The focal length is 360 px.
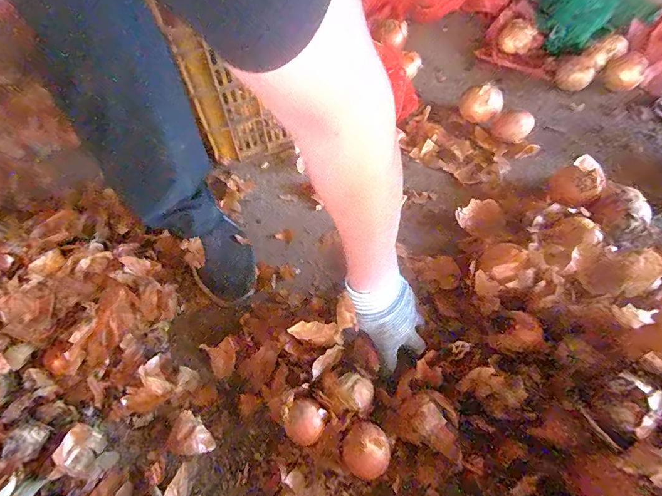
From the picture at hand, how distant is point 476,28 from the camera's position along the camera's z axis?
3.244 feet

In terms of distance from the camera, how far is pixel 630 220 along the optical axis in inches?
23.20

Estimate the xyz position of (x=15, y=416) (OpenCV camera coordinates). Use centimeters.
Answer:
(-43.6, 23.2, 48.3)

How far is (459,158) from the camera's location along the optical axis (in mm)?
743

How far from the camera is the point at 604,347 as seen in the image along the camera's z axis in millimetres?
455

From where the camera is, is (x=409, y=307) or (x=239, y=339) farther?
(x=239, y=339)

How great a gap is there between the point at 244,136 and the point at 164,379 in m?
0.471

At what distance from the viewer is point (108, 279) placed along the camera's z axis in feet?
1.900

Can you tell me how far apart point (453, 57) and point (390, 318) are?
77.9 cm

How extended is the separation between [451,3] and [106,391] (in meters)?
1.198

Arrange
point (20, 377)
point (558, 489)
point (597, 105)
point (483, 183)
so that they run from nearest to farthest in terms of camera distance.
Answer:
1. point (558, 489)
2. point (20, 377)
3. point (483, 183)
4. point (597, 105)

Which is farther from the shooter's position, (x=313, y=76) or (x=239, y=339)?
(x=239, y=339)

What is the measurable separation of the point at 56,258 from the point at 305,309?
0.418 meters

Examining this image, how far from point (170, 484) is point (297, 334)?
24.6cm

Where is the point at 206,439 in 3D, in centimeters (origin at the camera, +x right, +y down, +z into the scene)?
(-16.5, 25.3, 47.5)

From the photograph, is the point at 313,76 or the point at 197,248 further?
the point at 197,248

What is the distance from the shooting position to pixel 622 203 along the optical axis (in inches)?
23.34

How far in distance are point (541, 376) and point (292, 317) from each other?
34.7 cm

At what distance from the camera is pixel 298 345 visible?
1.694ft

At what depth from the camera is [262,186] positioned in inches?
28.68

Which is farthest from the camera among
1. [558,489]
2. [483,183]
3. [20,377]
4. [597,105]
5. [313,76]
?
[597,105]

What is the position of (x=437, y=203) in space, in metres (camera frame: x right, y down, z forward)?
(0.200, -0.084, 0.693)

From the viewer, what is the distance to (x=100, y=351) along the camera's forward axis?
531 mm
